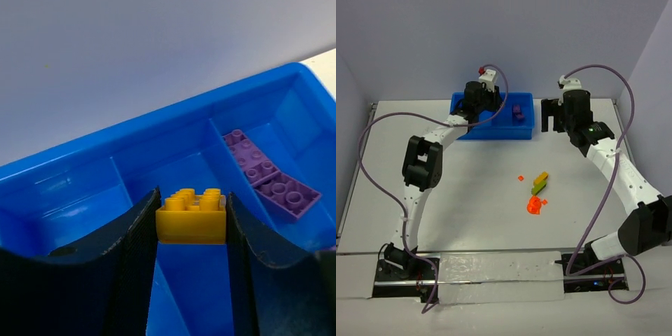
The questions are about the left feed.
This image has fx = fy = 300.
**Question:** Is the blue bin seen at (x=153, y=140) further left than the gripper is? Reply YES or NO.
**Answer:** YES

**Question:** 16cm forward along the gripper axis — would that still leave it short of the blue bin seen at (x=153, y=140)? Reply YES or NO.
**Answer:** NO

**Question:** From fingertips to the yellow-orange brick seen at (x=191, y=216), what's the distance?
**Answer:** 2.3cm

